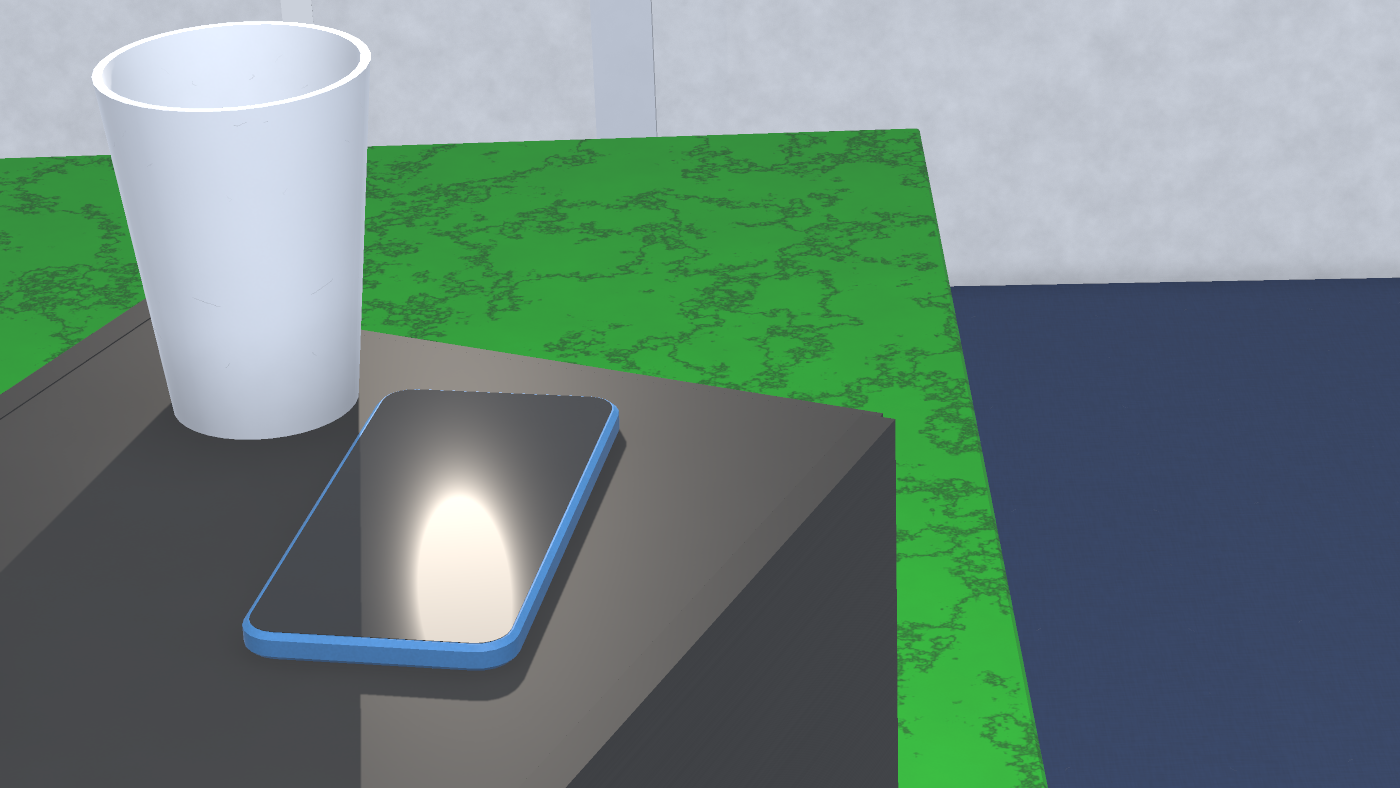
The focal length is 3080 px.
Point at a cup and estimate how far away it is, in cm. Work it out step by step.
Position in the image: (246, 216)
Edges: (218, 436), (232, 22)
Size in pixels = sqrt((232 - 218)^2 + (436 - 22)^2) = 414 px
Real size: about 13.1 cm
Distance = focal length * real size / size in pixels = 3080 * 13.1 / 414 = 97.5 cm
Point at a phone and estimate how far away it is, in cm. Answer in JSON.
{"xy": [436, 532], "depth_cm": 87.7}
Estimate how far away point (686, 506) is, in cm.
90.4
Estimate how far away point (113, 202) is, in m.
2.053
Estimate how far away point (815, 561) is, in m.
0.906
